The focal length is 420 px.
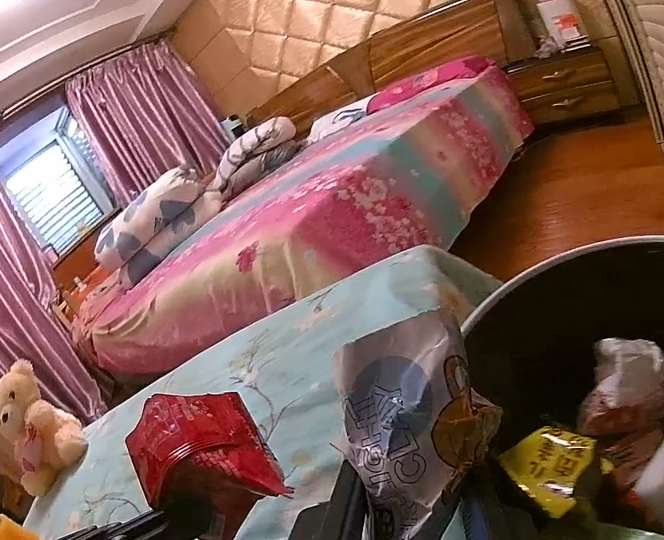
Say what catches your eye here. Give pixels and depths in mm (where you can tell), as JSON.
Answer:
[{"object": "teddy bear", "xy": [34, 428]}, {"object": "yellow packet", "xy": [545, 462], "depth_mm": 169}, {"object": "red packet", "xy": [195, 449], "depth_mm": 152}]

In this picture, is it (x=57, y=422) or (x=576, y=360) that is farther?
(x=57, y=422)

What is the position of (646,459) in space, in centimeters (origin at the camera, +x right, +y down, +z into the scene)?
(17.9, 10.2, 17.8)

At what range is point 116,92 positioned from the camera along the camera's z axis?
2614 mm

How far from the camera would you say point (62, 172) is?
2.883 m

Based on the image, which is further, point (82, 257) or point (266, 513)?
point (82, 257)

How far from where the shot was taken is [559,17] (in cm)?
167.4

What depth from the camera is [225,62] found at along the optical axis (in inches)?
116.16

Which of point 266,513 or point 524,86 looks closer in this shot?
point 266,513

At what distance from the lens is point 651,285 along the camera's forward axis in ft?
0.660

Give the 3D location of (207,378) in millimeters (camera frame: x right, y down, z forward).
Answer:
(-147, 119, 472)

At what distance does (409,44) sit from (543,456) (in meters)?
2.472

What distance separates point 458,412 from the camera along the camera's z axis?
91 mm

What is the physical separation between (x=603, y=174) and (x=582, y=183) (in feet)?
0.325

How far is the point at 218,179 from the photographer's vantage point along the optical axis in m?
2.191

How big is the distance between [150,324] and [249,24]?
7.861ft

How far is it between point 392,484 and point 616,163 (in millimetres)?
1727

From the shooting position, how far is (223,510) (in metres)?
0.157
